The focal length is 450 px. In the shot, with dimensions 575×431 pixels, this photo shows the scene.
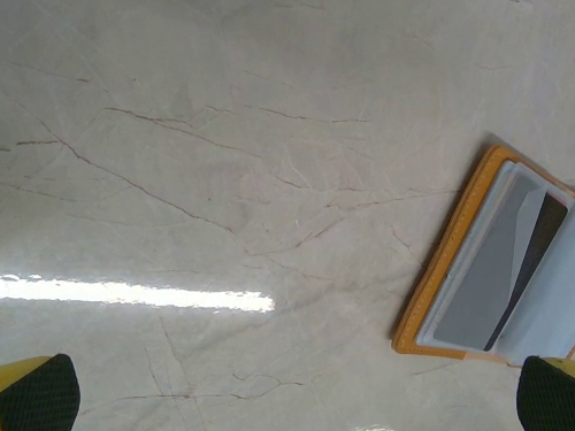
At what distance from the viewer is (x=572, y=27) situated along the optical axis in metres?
0.198

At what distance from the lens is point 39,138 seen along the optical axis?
119 millimetres

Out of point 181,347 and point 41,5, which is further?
point 181,347

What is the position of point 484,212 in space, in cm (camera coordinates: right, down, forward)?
(8.8, -0.2, 20.0)

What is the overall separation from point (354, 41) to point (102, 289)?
115mm

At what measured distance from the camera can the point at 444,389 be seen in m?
0.252

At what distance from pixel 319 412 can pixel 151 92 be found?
159 mm

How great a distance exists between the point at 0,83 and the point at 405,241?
155mm

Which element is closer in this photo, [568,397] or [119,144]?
[568,397]

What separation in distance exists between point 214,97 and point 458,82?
0.101 m

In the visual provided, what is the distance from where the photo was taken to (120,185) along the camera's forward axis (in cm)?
13.3

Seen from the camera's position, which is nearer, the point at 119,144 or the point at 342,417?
the point at 119,144

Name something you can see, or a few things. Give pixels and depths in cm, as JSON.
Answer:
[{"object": "card holder", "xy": [519, 267], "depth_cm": 22.5}, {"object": "grey card", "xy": [482, 284], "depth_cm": 21.5}]

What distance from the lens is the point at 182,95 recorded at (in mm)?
132

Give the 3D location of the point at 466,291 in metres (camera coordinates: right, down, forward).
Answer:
(0.084, 0.036, 0.211)

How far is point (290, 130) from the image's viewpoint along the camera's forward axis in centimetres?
15.2

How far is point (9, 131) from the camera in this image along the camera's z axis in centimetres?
11.5

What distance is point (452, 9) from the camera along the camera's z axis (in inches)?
6.49
